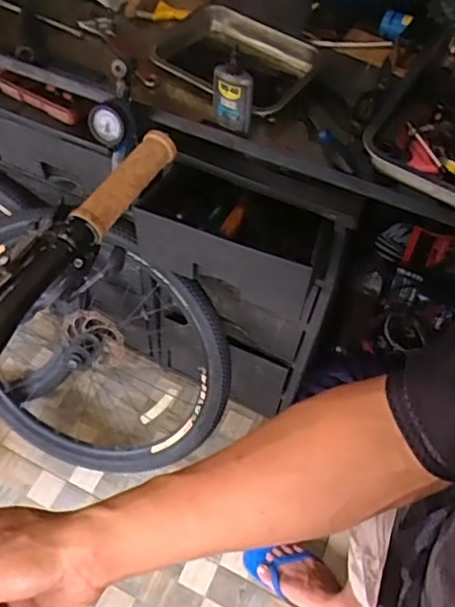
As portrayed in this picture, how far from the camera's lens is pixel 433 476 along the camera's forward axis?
39.6 centimetres

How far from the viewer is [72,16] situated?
1007 mm

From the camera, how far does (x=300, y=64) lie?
0.926 metres

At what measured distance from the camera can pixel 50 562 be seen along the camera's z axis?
1.340 ft

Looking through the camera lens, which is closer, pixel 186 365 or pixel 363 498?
pixel 363 498

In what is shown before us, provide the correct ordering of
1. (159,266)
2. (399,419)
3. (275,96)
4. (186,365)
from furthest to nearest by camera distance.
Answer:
1. (186,365)
2. (275,96)
3. (159,266)
4. (399,419)

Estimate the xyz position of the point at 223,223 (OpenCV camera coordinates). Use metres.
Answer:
(-0.006, -0.148, 1.056)

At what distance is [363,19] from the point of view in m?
1.045

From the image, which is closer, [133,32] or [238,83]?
[238,83]

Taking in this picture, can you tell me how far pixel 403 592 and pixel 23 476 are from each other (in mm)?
1120

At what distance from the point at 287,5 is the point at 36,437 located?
1.116m

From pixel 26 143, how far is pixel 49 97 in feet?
0.380

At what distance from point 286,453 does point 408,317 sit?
1198mm

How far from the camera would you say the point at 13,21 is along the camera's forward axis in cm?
100.5

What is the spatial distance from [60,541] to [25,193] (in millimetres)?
946

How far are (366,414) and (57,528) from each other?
0.729 ft

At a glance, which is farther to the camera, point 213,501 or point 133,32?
point 133,32

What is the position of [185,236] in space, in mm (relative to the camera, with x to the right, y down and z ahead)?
(-68, -109, 936)

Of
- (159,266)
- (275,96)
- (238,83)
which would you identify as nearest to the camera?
(238,83)

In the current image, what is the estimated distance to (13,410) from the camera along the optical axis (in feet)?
4.678

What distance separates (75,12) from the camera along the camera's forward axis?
102.2 centimetres

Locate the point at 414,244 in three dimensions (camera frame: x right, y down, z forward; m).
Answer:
(0.472, -0.151, 1.465)

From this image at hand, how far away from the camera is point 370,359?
144.6cm
